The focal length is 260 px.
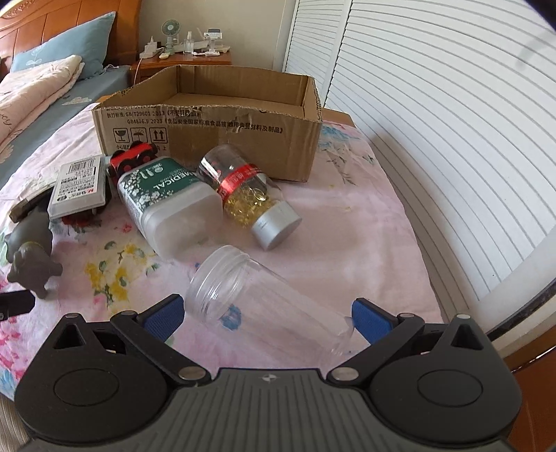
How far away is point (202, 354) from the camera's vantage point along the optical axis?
15.1cm

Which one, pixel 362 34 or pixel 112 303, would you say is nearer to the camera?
pixel 112 303

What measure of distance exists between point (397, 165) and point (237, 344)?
0.476m

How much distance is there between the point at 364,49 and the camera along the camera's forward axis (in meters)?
0.506

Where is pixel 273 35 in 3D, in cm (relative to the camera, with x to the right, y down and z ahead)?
(2.3, -118.1, 117.4)

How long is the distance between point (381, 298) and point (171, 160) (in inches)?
8.56

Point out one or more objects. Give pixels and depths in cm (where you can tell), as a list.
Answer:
- open cardboard box (243, 139): 23.9 cm
- capsule bottle (250, 198): 19.6 cm
- clear empty jar (268, 306)
- frosted MEDICAL container (167, 205): 17.6 cm

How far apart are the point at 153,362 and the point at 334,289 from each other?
0.162 meters

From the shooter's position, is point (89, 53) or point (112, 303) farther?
point (89, 53)

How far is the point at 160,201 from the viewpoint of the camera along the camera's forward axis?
7.00 inches

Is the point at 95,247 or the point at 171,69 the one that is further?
the point at 171,69

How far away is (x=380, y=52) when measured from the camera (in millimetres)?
451

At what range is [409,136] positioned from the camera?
422 mm

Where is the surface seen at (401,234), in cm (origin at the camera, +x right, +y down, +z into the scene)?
(13.8, -0.4, 24.7)

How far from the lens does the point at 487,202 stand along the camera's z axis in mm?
269

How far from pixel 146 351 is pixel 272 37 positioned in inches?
64.86

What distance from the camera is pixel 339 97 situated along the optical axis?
2.206 feet

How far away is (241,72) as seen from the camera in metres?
0.389
